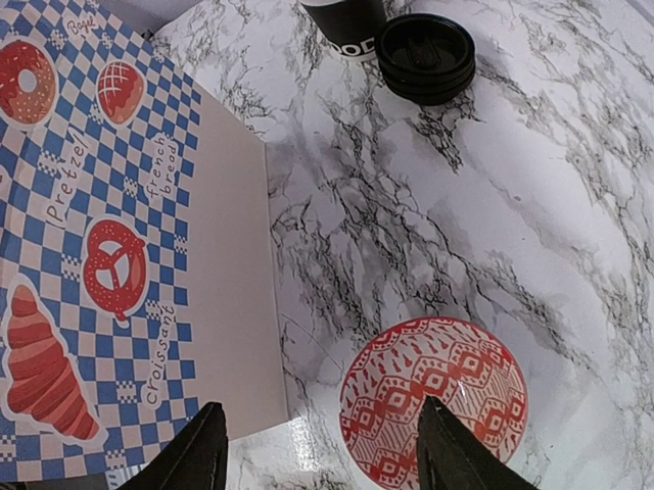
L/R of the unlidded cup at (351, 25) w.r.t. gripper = right
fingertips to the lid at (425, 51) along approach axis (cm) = 26.8
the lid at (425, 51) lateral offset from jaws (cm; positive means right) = 9.9
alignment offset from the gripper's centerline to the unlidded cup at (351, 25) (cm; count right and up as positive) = [3.1, 14.6]
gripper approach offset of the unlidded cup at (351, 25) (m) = 0.288
